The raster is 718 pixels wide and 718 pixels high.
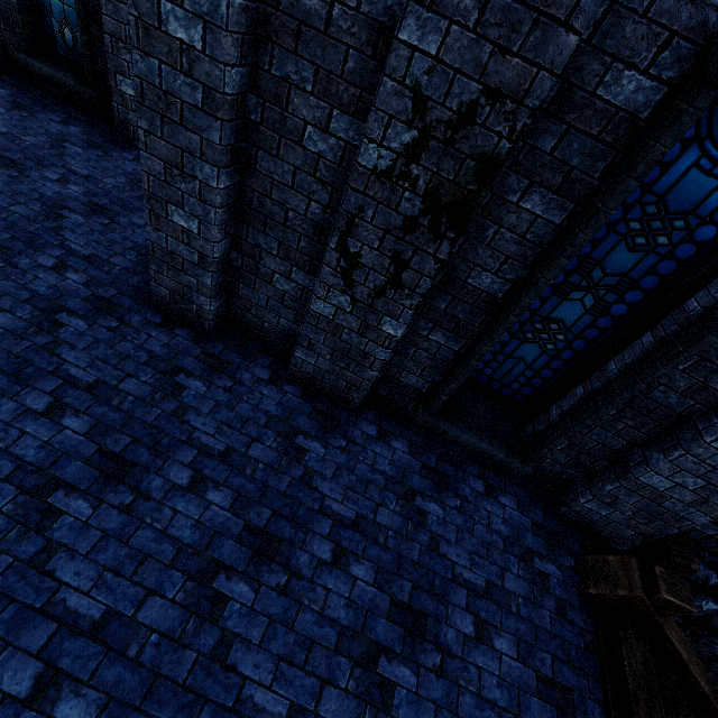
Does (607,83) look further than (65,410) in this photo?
No

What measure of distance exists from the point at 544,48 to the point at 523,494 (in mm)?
4460

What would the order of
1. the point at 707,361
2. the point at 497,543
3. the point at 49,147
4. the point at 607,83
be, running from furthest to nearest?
the point at 49,147
the point at 497,543
the point at 707,361
the point at 607,83

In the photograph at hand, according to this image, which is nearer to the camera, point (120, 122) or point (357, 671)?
point (357, 671)

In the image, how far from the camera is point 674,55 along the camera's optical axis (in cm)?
208

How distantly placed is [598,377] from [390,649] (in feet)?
10.2

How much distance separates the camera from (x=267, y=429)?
397 centimetres

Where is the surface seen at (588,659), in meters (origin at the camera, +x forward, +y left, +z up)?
(3.54, -2.26, -2.96)

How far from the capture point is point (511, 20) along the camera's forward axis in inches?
78.8

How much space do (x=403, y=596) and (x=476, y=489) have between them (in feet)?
5.23

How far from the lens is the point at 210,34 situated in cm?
250

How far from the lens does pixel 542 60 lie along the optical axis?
2.06 m

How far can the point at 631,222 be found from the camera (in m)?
3.01

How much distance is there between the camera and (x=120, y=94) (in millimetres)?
6312

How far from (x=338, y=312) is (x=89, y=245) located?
3788 mm

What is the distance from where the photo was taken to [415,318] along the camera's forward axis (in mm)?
3736

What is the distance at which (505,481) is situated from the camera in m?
4.63

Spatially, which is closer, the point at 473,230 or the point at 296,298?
the point at 473,230

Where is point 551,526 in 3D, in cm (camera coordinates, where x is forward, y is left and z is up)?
(442, -237, -206)

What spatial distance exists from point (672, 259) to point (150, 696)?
17.0 ft

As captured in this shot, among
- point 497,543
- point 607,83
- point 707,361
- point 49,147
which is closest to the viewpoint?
point 607,83

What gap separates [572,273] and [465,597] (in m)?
3.30

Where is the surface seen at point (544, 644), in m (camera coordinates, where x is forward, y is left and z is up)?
(3.48, -1.80, -2.77)
